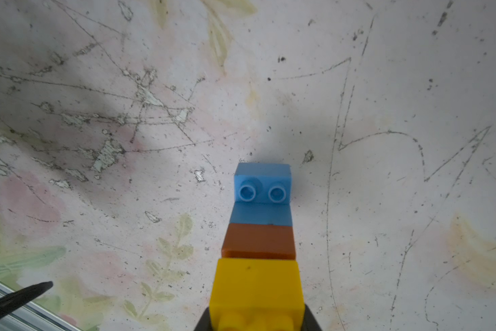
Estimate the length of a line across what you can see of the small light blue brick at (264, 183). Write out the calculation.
Actual span ~ 3.1 cm
Edges: (234, 182), (291, 184)
Apparent span = sqrt((291 - 234)**2 + (184 - 182)**2) = 57 px
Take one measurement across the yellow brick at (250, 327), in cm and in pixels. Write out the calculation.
Actual span ~ 3.0 cm
Edges: (213, 327), (300, 327)
Apparent span = 300 - 213 = 87 px
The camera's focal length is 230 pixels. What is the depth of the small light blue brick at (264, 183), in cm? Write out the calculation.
Distance from the camera = focal length * actual span / apparent span = 230 * 3.1 / 57 = 12.5 cm
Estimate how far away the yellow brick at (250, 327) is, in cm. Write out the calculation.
Distance from the camera = focal length * actual span / apparent span = 230 * 3.0 / 87 = 7.9 cm
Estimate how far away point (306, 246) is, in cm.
20.9
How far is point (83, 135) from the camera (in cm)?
18.2
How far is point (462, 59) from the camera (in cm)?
14.3
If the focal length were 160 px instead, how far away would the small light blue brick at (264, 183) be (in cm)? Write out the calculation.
Distance from the camera = focal length * actual span / apparent span = 160 * 3.1 / 57 = 8.7 cm
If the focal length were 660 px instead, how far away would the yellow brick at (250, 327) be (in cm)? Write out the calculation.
Distance from the camera = focal length * actual span / apparent span = 660 * 3.0 / 87 = 22.8 cm
